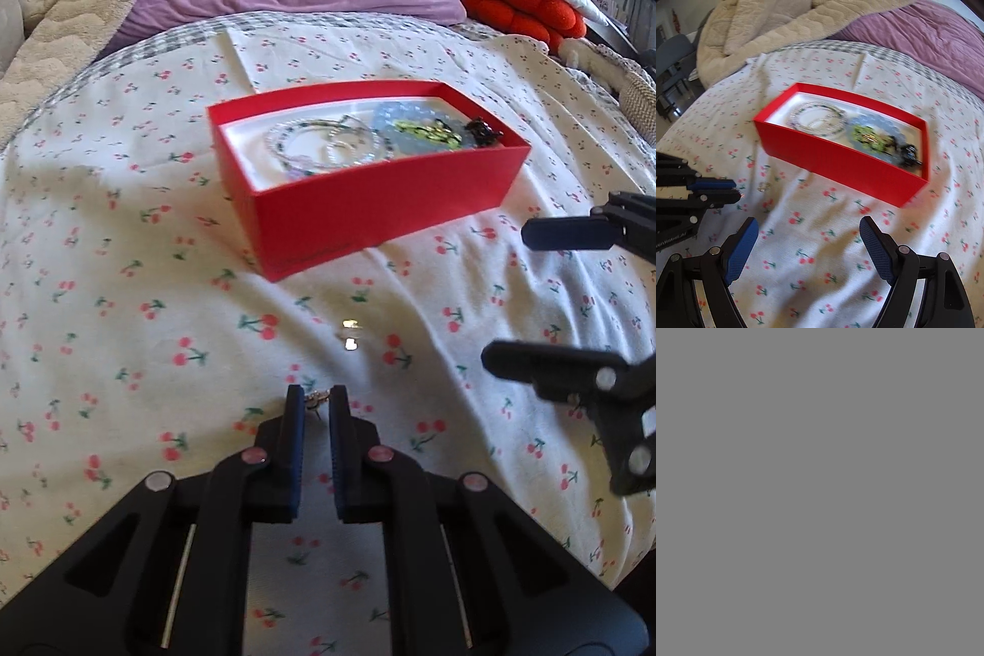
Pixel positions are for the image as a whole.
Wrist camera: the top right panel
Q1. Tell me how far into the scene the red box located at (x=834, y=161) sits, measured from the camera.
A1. 14.2 cm

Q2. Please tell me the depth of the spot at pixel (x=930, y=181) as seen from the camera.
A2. 15.8 cm

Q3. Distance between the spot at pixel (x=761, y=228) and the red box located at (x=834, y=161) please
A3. 9.9 cm

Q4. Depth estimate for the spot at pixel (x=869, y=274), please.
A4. 10.6 cm

